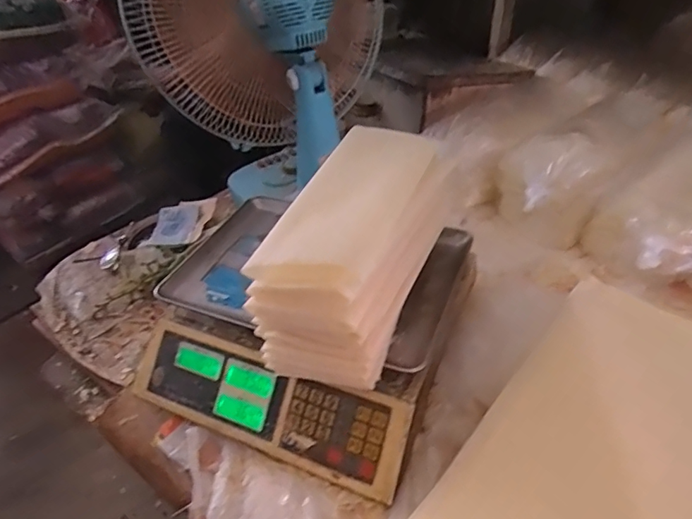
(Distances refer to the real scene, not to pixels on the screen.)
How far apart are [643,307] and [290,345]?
35.5cm

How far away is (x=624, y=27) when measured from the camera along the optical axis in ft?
3.723

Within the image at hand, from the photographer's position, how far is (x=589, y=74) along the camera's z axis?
887mm

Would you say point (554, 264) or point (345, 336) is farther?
point (554, 264)

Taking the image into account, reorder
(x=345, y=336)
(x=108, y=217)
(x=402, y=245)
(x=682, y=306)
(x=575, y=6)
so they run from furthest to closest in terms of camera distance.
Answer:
(x=108, y=217)
(x=575, y=6)
(x=682, y=306)
(x=402, y=245)
(x=345, y=336)

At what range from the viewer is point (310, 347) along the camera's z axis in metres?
0.449

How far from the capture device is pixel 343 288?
15.33 inches

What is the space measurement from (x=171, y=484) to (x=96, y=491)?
59.3 centimetres

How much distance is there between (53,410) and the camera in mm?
1161

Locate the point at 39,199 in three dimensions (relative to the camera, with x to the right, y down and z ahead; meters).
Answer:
(-0.879, -0.171, 1.398)

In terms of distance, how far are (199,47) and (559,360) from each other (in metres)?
0.681

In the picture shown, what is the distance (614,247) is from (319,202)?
1.463 ft

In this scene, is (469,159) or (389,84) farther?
(389,84)

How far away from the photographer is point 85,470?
1024mm

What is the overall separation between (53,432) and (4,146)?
2.460ft

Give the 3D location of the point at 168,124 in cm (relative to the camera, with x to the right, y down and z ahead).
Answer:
(-54.6, -41.5, 149.4)

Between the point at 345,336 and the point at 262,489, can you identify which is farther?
the point at 262,489

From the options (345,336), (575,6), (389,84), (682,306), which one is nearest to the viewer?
(345,336)

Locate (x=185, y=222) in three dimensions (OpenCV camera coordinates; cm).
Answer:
(-28.2, -6.5, 85.4)

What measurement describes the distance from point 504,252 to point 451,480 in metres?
0.417

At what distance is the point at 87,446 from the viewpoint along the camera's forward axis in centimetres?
104.5

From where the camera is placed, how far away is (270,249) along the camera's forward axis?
1.384 ft

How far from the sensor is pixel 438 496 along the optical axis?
0.415m
